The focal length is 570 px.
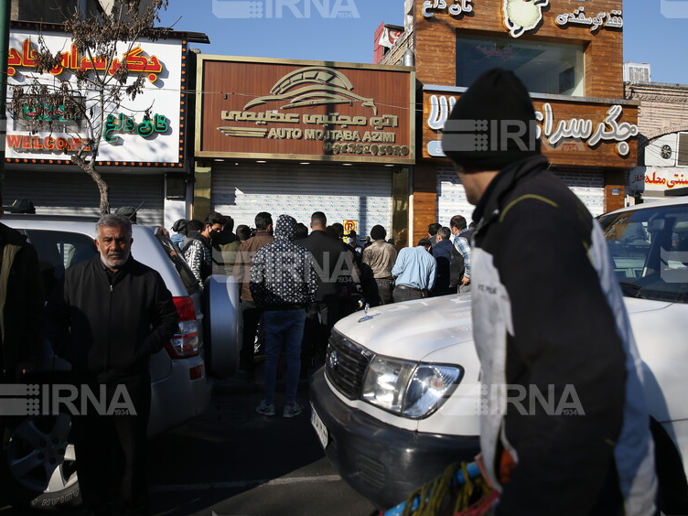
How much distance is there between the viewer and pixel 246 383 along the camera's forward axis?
6733mm

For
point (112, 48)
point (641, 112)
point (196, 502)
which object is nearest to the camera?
point (196, 502)

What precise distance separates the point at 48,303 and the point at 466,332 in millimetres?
2263

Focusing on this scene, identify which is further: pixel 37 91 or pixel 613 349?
pixel 37 91

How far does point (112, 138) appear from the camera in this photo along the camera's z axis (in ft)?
42.1

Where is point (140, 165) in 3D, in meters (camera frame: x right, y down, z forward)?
(-4.56, -2.08, 12.95)

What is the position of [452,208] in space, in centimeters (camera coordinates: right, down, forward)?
(278, -128, 1468)

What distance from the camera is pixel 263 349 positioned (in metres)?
8.48

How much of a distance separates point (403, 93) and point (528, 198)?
13.3 meters

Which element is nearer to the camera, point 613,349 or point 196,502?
point 613,349

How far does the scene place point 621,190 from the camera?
1535 centimetres

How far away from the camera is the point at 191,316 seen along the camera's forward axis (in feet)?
12.7

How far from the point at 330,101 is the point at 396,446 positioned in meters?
12.1

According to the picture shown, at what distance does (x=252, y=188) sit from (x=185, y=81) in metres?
2.85

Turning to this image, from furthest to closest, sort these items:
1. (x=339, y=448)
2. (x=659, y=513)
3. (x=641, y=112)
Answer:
(x=641, y=112), (x=339, y=448), (x=659, y=513)

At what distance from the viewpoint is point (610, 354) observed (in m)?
1.21

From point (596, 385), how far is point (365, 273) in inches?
279

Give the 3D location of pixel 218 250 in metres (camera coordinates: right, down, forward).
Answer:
(-1.83, -0.12, 8.40)

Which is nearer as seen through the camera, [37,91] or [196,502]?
[196,502]

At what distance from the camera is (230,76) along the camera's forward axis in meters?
13.5

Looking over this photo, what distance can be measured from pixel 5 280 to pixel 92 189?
1129 cm

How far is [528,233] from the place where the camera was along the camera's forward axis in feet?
4.23

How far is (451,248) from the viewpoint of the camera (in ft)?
27.9
